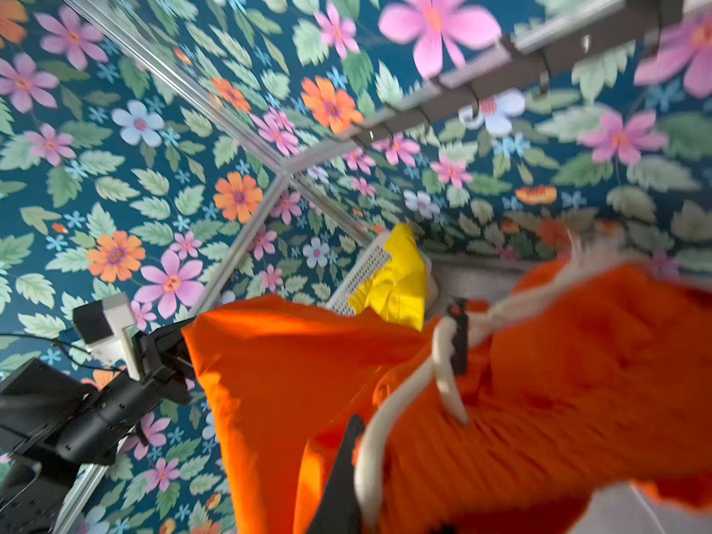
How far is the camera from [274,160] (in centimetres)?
81.8

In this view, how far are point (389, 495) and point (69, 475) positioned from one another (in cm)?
46.8

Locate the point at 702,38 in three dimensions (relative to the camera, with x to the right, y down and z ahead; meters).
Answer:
(0.272, -0.169, 0.208)

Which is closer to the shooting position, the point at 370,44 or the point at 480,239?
the point at 370,44

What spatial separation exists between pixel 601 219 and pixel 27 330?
1042 mm

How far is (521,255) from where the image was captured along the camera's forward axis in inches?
23.94

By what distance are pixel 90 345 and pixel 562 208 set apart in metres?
0.627

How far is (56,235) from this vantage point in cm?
64.2

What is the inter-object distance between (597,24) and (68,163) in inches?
34.26

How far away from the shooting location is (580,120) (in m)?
0.315

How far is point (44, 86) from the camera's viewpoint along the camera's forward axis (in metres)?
0.607

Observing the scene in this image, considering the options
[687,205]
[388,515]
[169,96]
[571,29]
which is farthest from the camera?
[169,96]

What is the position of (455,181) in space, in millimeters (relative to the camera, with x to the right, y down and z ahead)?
(180, -145, 521)

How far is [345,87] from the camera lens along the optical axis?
0.453m

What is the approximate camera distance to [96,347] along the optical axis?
0.340 metres

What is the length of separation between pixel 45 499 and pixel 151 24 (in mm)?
689

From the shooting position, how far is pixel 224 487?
863 millimetres

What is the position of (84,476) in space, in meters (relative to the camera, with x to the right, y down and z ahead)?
(-0.567, 0.411, 0.687)

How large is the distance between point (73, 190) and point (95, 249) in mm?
117

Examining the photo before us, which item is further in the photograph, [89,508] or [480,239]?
[89,508]

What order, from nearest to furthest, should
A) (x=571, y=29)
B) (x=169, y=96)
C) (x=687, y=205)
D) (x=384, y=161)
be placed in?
(x=571, y=29)
(x=687, y=205)
(x=384, y=161)
(x=169, y=96)

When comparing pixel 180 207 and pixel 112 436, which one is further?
pixel 180 207

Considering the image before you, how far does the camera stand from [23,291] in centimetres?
62.9
